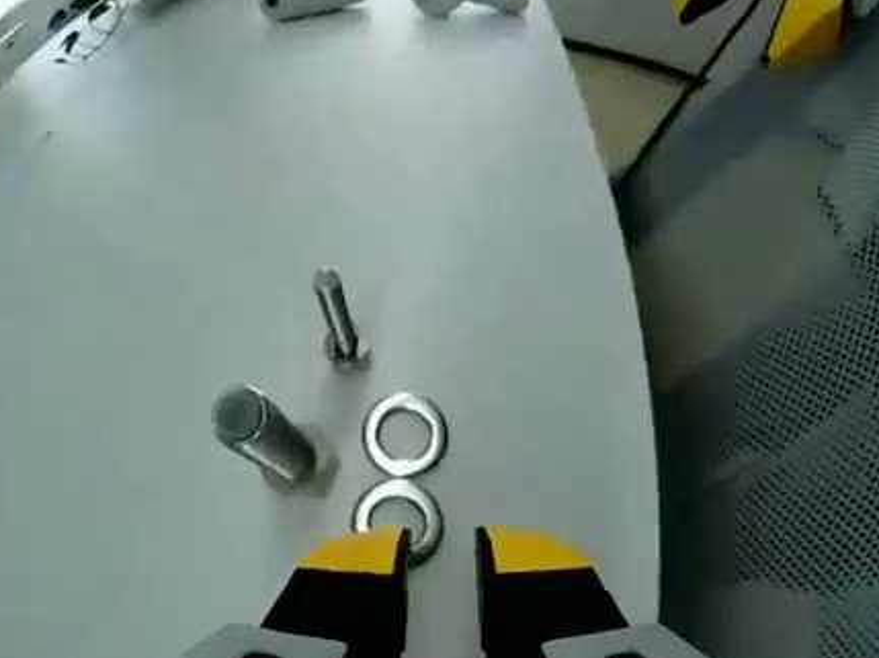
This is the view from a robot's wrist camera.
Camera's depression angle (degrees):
61
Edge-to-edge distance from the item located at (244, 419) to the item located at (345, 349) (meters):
0.039
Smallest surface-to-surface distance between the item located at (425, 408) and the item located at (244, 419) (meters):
0.020
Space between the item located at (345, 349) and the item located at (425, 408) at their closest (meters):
0.020
